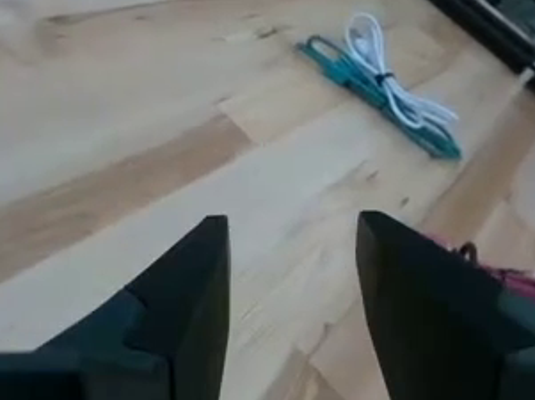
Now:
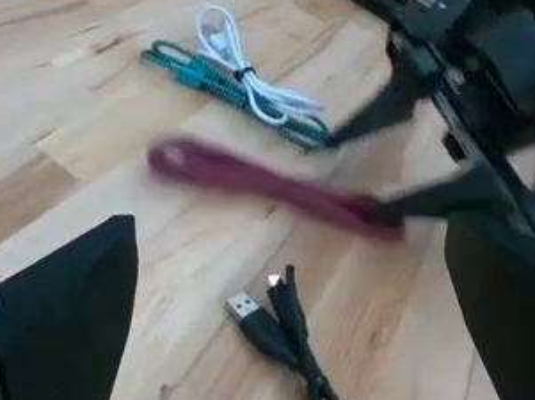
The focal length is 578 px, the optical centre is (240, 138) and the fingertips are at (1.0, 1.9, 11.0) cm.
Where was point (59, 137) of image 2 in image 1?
[235, 103]
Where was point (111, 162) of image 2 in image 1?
[275, 132]
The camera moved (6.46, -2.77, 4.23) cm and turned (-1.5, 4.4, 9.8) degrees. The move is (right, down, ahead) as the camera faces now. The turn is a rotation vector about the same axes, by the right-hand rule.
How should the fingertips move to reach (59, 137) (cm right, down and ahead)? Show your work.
Same point in image 1: (235, 103)
Lens distortion: small
With the camera's turn undone = (235, 103) rotated by (1.5, -4.4, -9.8) degrees = (183, 93)
Disparity in x = 183 − 59 = 124 px
Pixels from centre = 183 − 240 = -57 px
Depth = (focal length × move right − pixels from centre × move ahead) / disparity = (578 × 6.46 − (-57) × 4.23) / 124 = (3733.88 − (-241.11)) / 124 = 3974.99 / 124 = 32.1 cm
Right of the camera = (x − centre x) × depth / focal length = (59 − 240) × 32.1 / 578 = -10.1 cm
Down from the camera = (y − centre y) × depth / focal length = (137 − 138) × 32.1 / 578 = -0.1 cm
Offset = (right, down, depth) − fingertips = (-10.1, -0.1, 32.1) − (1.0, 1.9, 11.0) = (-11.1, -2.0, 21.1) cm
Between the fingers? no
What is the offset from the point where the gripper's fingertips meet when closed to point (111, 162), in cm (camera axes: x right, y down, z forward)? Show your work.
Same point in image 1: (275, 132)
Lens distortion: small
With the camera's turn undone = (275, 132) rotated by (1.5, -4.4, -9.8) degrees = (228, 115)
Disparity in x = 228 − 111 = 117 px
Pixels from centre = 228 − 240 = -12 px
Depth = (focal length × move right − pixels from centre × move ahead) / disparity = (578 × 6.46 − (-12) × 4.23) / 117 = (3733.88 − (-50.76)) / 117 = 3784.64 / 117 = 32.3 cm
Right of the camera = (x − centre x) × depth / focal length = (111 − 240) × 32.3 / 578 = -7.2 cm
Down from the camera = (y − centre y) × depth / focal length = (162 − 138) × 32.3 / 578 = 1.3 cm
Offset = (right, down, depth) − fingertips = (-7.2, 1.3, 32.3) − (1.0, 1.9, 11.0) = (-8.2, -0.6, 21.3) cm
Between the fingers? no
